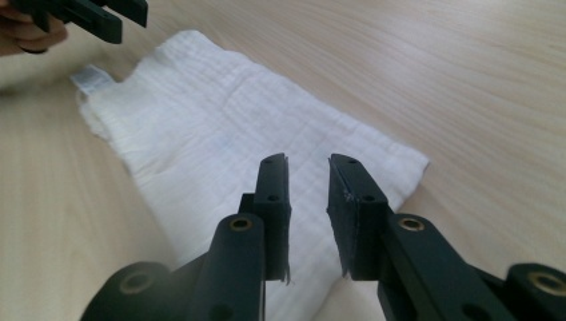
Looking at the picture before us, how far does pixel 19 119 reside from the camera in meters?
0.305

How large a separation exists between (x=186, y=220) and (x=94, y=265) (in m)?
0.062

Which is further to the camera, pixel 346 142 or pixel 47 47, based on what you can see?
pixel 47 47

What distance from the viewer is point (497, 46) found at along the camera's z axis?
22.5 centimetres

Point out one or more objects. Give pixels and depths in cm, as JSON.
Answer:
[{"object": "small sewn label", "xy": [94, 79], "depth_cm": 32.1}, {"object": "cloth", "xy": [214, 134], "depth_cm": 22.7}]

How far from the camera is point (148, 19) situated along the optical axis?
15.54 inches

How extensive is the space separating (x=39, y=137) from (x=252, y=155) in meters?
0.225

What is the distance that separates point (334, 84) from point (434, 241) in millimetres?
188

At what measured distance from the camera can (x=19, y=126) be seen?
296 millimetres

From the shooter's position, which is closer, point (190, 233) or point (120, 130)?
point (190, 233)

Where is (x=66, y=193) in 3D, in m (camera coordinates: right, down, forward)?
(-0.166, 0.025, 0.221)

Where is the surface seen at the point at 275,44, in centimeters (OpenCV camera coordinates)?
(-0.7, -11.5, 28.8)

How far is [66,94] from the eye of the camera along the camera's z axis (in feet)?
1.040

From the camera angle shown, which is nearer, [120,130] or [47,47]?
[120,130]

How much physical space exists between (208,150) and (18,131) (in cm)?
22.6

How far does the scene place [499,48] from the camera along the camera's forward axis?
8.76 inches

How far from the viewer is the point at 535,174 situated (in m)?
0.157

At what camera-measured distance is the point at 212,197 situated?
190 mm
